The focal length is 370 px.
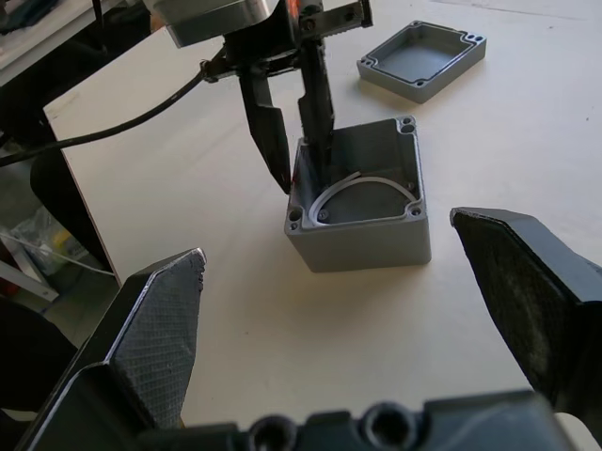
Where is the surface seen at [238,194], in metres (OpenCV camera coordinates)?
(-0.052, -0.024, 0.304)

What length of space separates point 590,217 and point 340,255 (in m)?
0.132

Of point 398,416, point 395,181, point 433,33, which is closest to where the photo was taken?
point 398,416

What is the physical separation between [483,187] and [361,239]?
89mm

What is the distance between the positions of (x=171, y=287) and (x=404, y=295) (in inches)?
5.84

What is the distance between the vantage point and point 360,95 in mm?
327

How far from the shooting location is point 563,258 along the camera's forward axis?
6.6 cm

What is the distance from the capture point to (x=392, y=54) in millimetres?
335

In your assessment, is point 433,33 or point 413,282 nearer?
point 413,282

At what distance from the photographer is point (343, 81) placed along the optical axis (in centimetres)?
34.8

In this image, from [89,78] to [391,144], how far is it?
576 millimetres

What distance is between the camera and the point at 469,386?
16.5 centimetres

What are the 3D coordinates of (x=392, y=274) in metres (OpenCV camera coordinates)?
(0.052, 0.030, 0.212)

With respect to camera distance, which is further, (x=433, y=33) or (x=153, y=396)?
(x=433, y=33)

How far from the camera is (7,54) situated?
943mm

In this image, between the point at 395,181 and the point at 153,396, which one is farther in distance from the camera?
the point at 395,181

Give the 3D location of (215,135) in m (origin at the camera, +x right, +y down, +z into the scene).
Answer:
(-0.086, -0.088, 0.366)

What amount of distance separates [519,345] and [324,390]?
0.427ft

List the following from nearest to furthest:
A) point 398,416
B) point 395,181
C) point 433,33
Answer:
point 398,416
point 395,181
point 433,33

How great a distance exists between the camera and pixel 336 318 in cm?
20.8

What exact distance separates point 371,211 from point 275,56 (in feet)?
0.349

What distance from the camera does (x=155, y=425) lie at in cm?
6.6

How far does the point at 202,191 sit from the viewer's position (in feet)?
1.060
